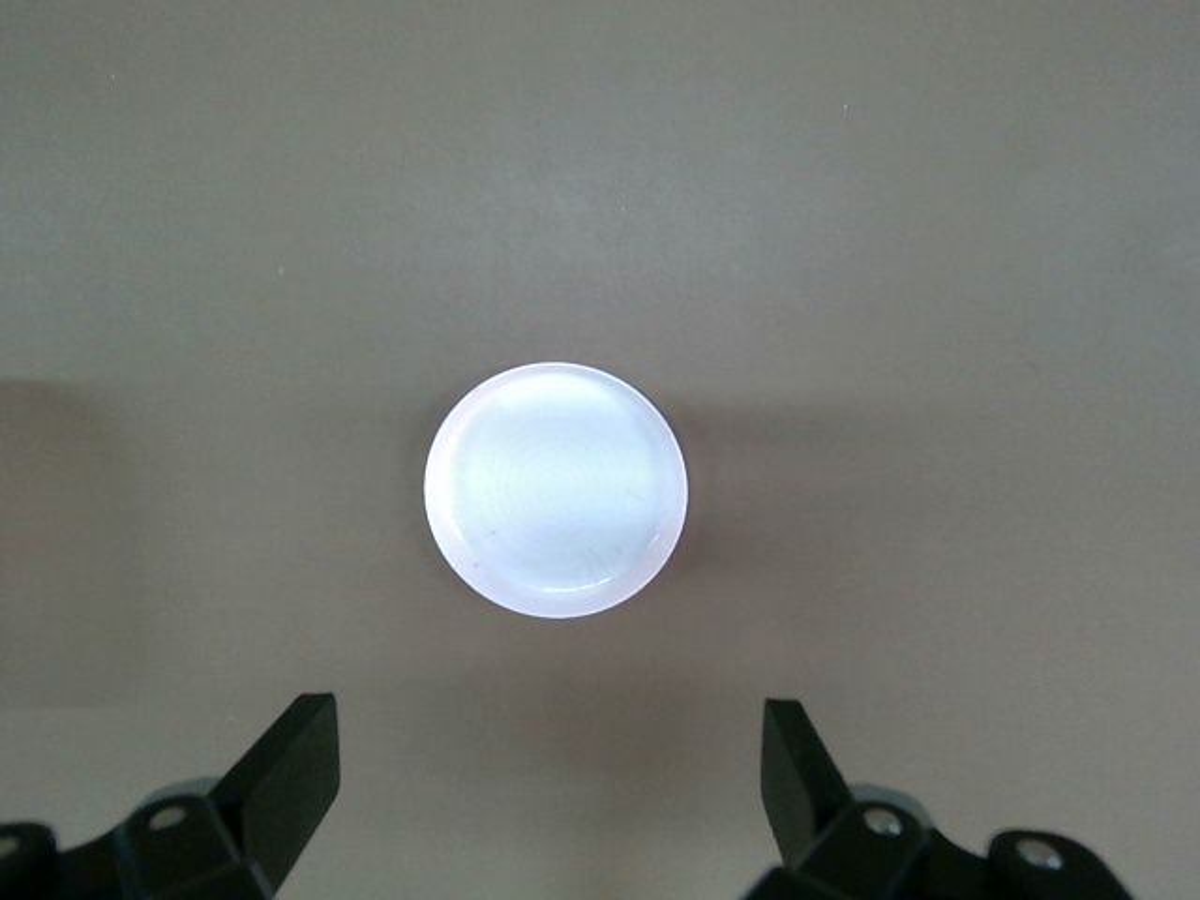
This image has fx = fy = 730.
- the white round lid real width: 7.4in
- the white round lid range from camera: 20.8in
